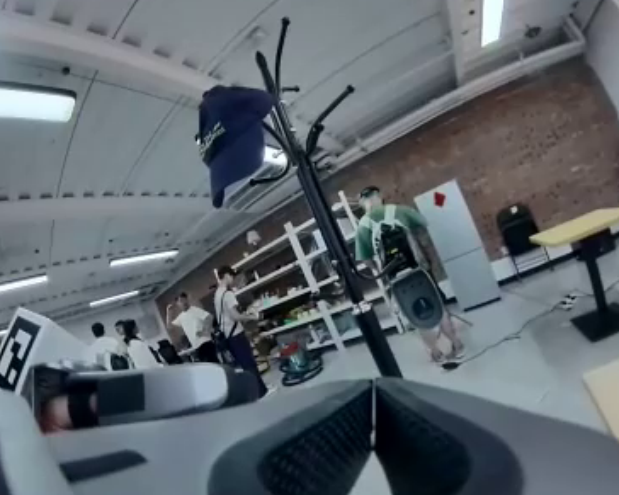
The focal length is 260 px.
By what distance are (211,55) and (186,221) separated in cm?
318.8

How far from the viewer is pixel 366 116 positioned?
323.3 centimetres

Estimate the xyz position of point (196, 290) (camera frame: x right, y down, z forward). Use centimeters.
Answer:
(-268.6, 97.2, 606.0)

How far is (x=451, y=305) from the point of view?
3.008 m

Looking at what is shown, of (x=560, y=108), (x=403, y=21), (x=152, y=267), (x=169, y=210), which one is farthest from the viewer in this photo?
(x=152, y=267)

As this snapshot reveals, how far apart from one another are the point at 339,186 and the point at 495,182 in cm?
229.2

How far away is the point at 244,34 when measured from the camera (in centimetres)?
159.0

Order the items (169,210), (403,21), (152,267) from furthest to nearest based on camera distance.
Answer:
(152,267) > (169,210) > (403,21)

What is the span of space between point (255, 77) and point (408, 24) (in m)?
1.437

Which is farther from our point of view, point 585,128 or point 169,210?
point 169,210

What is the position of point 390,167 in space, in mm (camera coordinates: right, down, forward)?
(1119, -1163, 3462)

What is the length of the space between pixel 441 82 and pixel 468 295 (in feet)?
9.271

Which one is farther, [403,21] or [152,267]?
[152,267]

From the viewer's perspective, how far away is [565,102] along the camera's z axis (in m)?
1.972

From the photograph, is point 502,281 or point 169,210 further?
point 169,210

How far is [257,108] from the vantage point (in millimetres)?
451

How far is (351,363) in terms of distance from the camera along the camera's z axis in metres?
2.888

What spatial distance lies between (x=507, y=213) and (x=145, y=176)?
14.213ft

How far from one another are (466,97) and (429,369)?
3184 millimetres

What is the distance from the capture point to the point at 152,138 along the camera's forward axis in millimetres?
2278

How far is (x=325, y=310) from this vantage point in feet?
11.994

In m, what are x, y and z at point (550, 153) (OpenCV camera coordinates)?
(2.916, -1.243, 2.207)

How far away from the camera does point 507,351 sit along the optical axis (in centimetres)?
143.1
